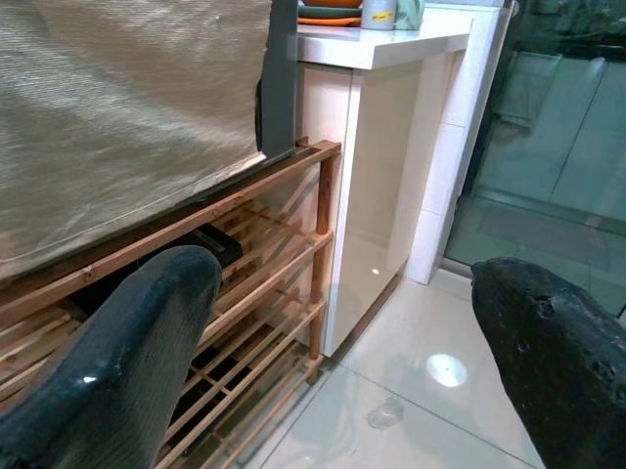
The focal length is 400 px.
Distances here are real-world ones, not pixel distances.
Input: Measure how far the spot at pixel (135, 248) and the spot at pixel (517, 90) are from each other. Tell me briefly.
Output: They're about 106.8cm apart.
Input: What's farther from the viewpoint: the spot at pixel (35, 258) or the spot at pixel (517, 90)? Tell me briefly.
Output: The spot at pixel (517, 90) lies farther out.
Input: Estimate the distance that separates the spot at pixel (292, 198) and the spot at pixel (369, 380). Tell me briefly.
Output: Best guess: 51.2cm.
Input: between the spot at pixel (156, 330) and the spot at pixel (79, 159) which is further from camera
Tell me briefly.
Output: The spot at pixel (79, 159), by depth.
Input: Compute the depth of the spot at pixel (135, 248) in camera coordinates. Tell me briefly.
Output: The camera is 39.8cm from the spot at pixel (135, 248).
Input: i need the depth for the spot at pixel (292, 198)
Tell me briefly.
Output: 77.2cm from the camera.
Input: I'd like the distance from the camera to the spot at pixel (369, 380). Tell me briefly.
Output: It's roughly 97.9cm from the lens.
